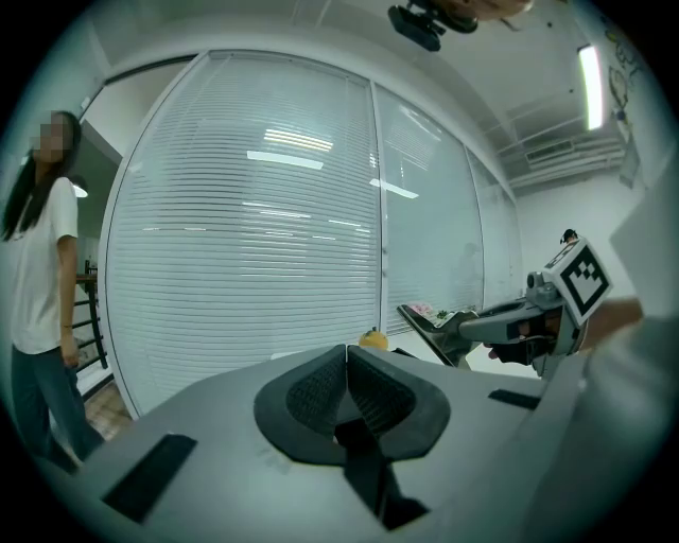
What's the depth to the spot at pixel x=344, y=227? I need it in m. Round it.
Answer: 0.59 m
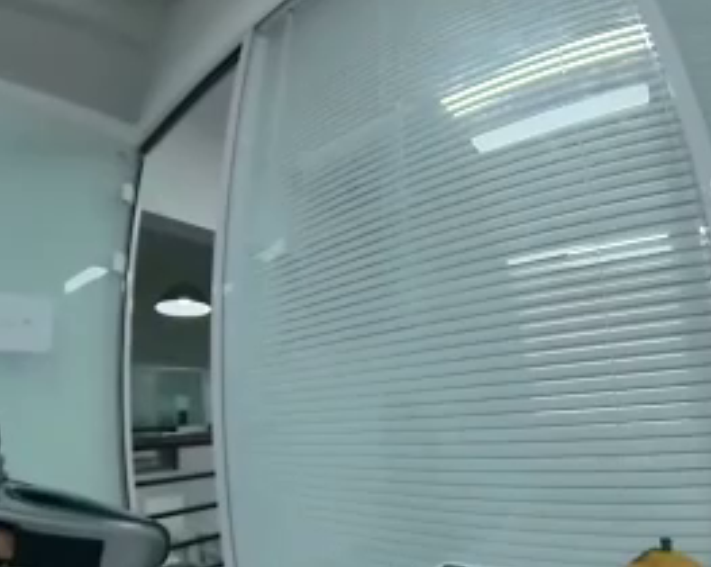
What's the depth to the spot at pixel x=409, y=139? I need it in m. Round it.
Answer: 0.80 m
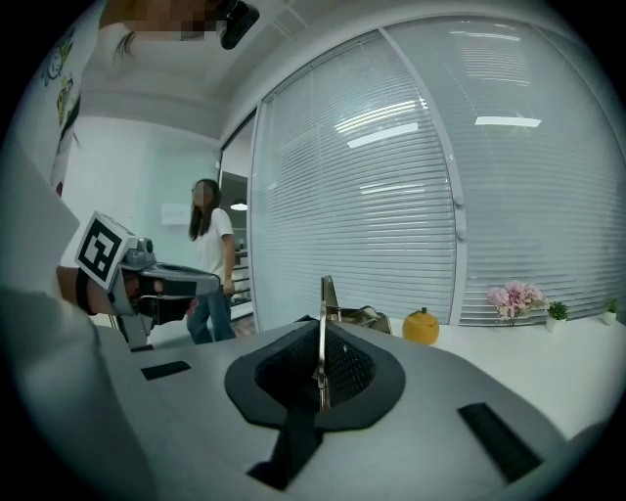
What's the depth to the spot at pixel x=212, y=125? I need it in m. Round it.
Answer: 1.43 m
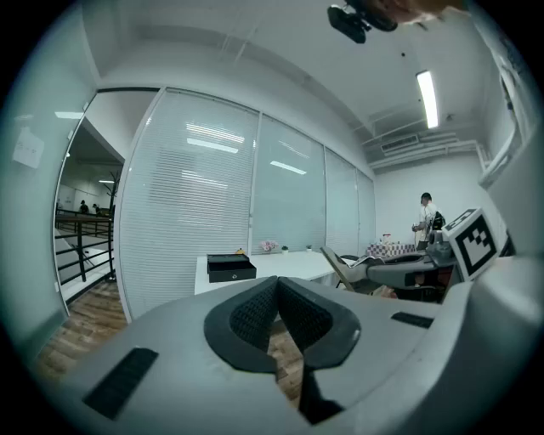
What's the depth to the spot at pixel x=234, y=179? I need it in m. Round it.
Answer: 1.09 m
